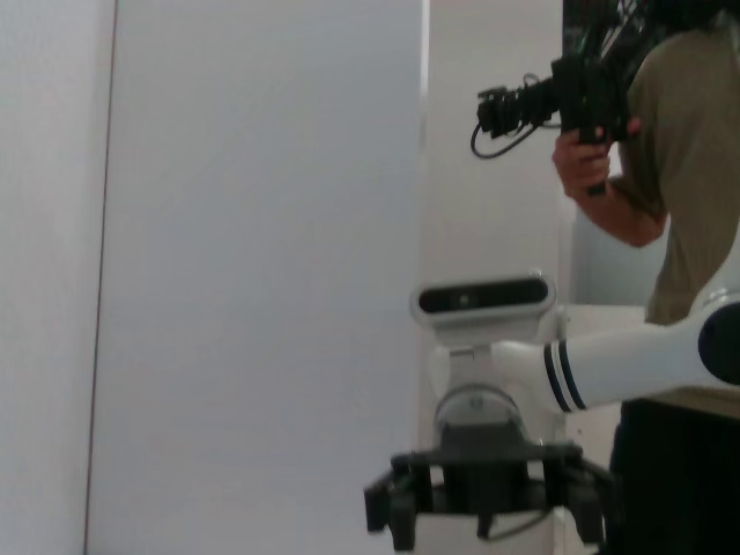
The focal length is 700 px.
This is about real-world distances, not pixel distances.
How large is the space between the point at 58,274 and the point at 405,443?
408 mm

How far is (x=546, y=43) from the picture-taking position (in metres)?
1.933

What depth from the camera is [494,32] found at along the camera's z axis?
193.6 cm

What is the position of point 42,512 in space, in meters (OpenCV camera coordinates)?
(-0.323, 0.235, 0.718)

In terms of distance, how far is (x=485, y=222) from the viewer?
1.925 m

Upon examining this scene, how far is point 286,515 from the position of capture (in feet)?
2.577

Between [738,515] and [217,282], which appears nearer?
[217,282]

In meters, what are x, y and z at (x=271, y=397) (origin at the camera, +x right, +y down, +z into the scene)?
(-0.103, 0.132, 0.798)

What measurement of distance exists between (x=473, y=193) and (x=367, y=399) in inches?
48.46

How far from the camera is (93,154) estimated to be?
2.610 feet

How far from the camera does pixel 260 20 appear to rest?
32.92 inches

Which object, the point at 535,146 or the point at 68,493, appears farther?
the point at 535,146

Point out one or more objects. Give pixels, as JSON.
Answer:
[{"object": "person", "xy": [676, 174]}]

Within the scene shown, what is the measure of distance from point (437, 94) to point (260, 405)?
1342 millimetres

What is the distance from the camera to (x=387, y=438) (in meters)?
0.782

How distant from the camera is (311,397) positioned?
0.793 metres

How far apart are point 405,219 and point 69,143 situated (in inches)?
14.57

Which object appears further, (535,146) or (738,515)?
(535,146)
